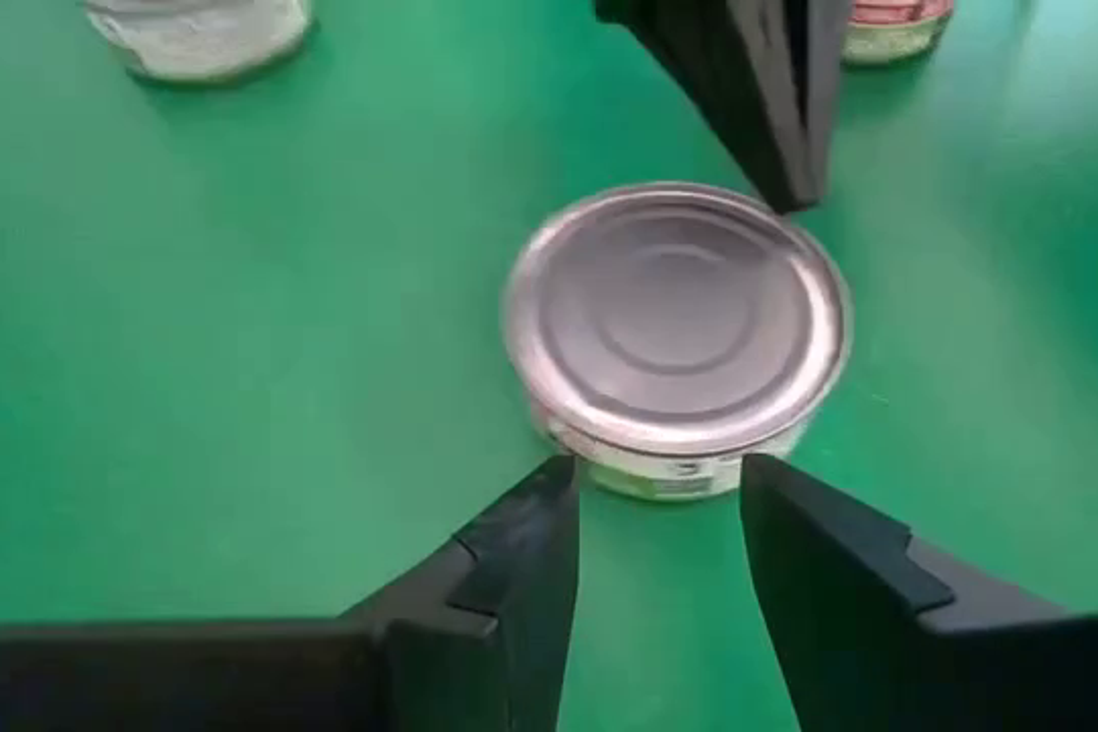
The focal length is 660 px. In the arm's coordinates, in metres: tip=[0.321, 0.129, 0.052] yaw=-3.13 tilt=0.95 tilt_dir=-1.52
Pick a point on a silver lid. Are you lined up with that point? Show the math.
Silver lid: pixel (680, 297)
Where the gripper would land if lowered vertically: (665, 589)
Error right in the picture ≈ 0.005 m
Error up in the picture ≈ 0.061 m
Picture right, in the arm's axes = (cos(yaw), sin(yaw)) = (cos(-3.13), sin(-3.13)) = (-1.000, -0.012)
Picture up, in the arm's axes = (-sin(yaw), cos(yaw)) = (0.012, -1.000)
Move = error right · picture right + error up · picture up = 0.005 · (-1.000, -0.012) + 0.061 · (0.012, -1.000) = (-0.004, -0.061) m
Target = tip + move = (0.321, 0.129) + (-0.004, -0.061) = (0.317, 0.068) m
Distance to move = √((-0.004)² + (-0.061)²) = 0.061 m
Lined up (within 0.02 m)? 0.061 ≥ 0.02, so no
